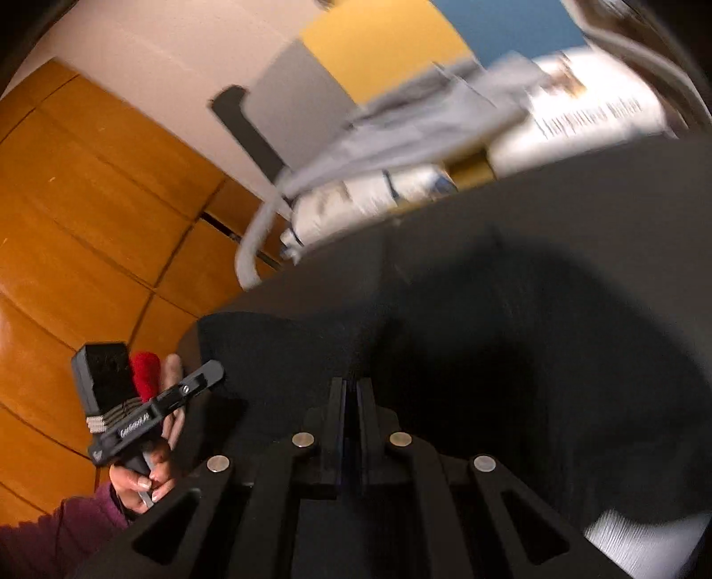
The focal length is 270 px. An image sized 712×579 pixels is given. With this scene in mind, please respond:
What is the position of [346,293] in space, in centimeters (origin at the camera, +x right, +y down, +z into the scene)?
(-0.4, -2.0, 27.5)

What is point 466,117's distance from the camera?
0.408m

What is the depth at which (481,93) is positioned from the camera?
0.389 m

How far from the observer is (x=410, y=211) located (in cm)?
27.5

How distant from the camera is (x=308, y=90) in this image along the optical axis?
0.650 metres

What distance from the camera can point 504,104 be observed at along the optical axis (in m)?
0.338

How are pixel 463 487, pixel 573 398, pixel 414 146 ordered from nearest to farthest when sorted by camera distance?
pixel 463 487 < pixel 573 398 < pixel 414 146

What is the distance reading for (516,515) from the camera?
0.153ft

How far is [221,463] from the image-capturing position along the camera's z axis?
0.064 metres

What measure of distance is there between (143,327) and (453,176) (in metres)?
1.185

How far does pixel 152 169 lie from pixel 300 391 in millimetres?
1398

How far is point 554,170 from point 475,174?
38.5 centimetres

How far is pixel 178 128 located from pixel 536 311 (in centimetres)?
165.3

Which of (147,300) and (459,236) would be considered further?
(147,300)

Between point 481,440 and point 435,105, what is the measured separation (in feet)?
2.190

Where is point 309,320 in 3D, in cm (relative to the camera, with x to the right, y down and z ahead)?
(-4.3, 0.8, 29.1)

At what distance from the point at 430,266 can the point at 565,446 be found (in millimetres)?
167

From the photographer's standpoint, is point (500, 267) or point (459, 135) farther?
point (459, 135)

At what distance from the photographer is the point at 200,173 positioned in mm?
1158

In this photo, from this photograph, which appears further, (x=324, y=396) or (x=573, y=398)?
(x=324, y=396)

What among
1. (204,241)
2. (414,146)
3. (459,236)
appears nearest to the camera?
(459,236)

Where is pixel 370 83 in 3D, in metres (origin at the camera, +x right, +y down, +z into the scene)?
(0.058, -0.656, 0.582)

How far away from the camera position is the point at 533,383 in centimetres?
12.2
